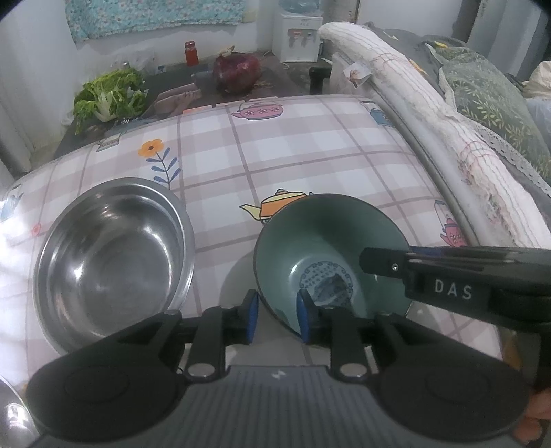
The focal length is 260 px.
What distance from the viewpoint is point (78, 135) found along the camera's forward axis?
1.304ft

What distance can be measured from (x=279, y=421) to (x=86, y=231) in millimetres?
250

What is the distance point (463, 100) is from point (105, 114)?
0.64 meters

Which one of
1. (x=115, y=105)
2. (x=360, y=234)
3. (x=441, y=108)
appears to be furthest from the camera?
(x=115, y=105)

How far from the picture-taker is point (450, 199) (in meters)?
0.29

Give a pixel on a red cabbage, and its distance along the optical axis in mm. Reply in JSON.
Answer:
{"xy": [238, 72], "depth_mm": 399}

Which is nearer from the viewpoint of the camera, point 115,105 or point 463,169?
point 463,169

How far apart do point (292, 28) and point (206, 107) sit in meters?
1.33

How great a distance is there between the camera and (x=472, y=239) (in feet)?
0.83

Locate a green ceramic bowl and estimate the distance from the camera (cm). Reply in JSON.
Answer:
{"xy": [327, 248], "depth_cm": 20.2}

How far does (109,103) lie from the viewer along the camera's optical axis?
1.220 ft

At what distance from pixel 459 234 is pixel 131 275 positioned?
360mm

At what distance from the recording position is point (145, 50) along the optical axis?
1287mm

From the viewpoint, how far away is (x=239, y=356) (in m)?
0.18

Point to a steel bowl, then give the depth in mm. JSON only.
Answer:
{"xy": [110, 258], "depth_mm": 210}

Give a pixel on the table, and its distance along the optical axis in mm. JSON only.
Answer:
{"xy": [310, 145], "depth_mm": 303}

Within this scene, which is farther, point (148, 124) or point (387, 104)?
point (387, 104)

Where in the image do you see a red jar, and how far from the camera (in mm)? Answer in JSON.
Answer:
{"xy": [190, 52], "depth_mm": 1325}

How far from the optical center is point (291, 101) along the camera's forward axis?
35.7 cm

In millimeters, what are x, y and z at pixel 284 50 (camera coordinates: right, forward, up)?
(45, 1379, 1214)

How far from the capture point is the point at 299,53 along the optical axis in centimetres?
141.3

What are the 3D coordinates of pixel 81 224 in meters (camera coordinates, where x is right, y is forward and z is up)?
(-0.191, 0.198, 0.010)
